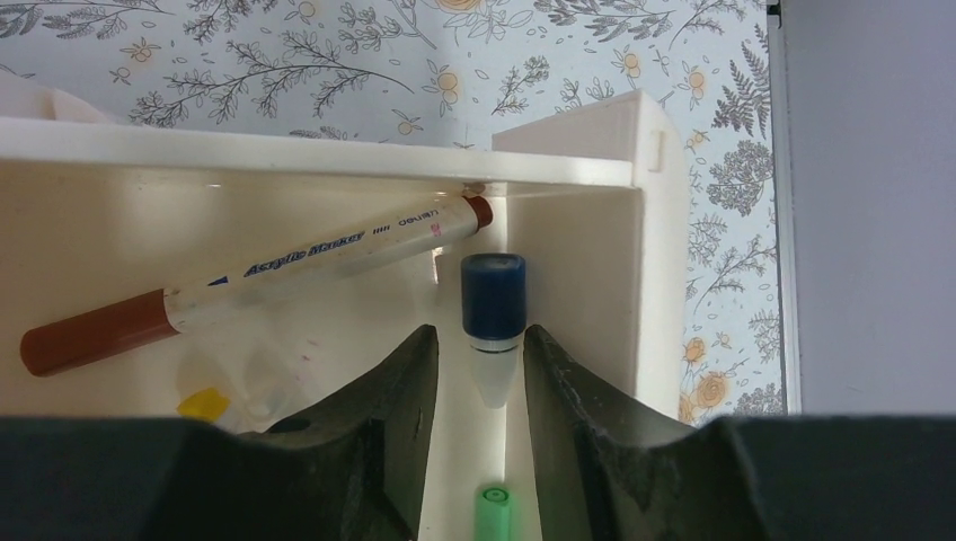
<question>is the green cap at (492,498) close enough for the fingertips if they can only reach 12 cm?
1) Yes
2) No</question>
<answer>1</answer>
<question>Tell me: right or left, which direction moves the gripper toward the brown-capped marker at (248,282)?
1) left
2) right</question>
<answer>1</answer>
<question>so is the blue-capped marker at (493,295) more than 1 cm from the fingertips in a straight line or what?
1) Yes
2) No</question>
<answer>1</answer>
